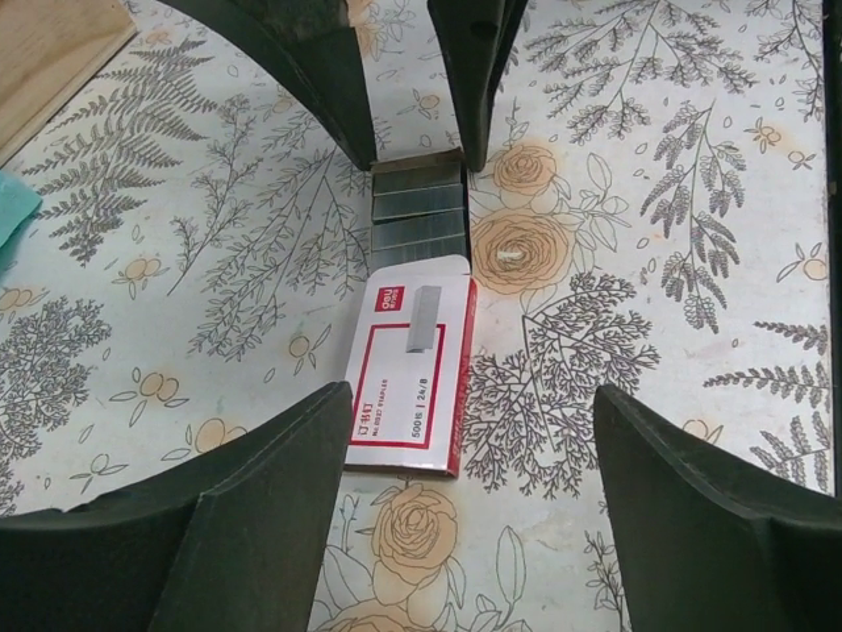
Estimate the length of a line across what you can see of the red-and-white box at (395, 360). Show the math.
Physical span ≈ 3.9 cm
Endpoints: (350, 356), (467, 367)
Span in pixels = √((467 − 350)² + (367 − 356)²) = 118 px
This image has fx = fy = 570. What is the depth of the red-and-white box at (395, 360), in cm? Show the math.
Distance = focal length × physical span / span in pixels = 570 × 3.9 / 118 = 18.8 cm
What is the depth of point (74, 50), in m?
0.308
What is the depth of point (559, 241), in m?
0.213
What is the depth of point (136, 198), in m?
0.264
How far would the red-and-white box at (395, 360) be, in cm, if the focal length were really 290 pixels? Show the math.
Distance = focal length × physical span / span in pixels = 290 × 3.9 / 118 = 9.6 cm
